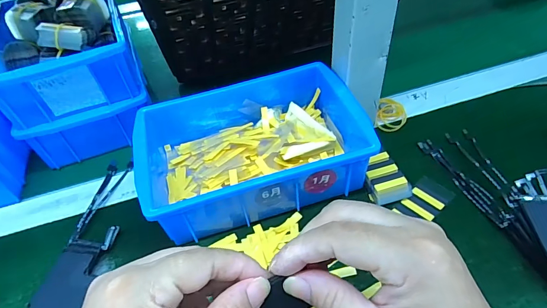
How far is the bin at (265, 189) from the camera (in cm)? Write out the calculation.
Edges: (135, 187), (373, 124)
Actual span ≈ 23.8 cm
Apparent span = √((373 - 135)² + (187 - 124)²) = 246 px
Focal length ≈ 350 px
Distance = focal length × actual span / apparent span = 350 × 23.8 / 246 = 33.9 cm
